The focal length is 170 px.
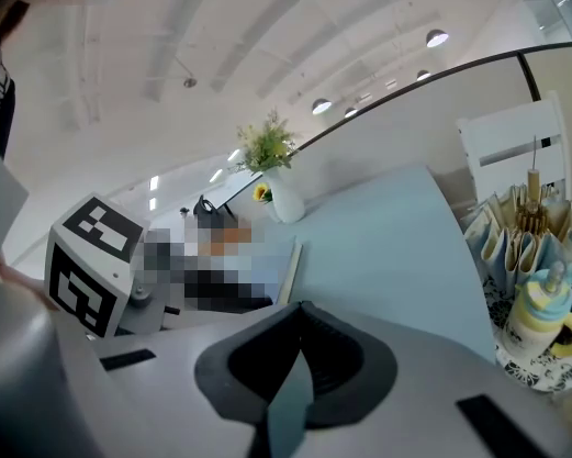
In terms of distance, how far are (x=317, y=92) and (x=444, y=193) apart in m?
5.221

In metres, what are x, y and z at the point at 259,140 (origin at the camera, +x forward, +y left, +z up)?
(0.442, 0.080, 0.256)

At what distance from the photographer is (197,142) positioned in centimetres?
272.8

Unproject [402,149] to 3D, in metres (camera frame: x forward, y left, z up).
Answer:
(0.468, -0.411, 0.282)

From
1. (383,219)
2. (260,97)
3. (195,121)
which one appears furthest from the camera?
(260,97)

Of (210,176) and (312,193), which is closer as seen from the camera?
(312,193)

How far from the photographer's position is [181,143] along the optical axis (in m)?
2.525

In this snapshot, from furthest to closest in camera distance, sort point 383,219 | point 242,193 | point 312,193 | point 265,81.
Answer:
point 265,81 > point 242,193 > point 312,193 > point 383,219

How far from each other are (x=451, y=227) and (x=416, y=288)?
0.103 m

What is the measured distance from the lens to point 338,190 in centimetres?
68.0

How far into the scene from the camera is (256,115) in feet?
12.036

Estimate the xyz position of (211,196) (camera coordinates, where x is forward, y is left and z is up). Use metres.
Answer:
(4.943, 2.343, 1.007)

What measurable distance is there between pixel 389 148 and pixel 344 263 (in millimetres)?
524

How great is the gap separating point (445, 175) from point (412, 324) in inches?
24.04

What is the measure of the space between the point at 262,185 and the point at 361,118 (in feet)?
1.566

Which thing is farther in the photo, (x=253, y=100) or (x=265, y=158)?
(x=253, y=100)

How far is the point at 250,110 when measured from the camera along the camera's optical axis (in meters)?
3.550

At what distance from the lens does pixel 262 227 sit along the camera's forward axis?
0.762 metres

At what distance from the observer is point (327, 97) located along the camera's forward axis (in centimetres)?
394.0

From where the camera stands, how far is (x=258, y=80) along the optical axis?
313.6cm

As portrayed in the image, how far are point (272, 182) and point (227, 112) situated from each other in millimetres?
3770

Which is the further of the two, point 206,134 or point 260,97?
point 260,97

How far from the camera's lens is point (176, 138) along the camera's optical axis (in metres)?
2.452
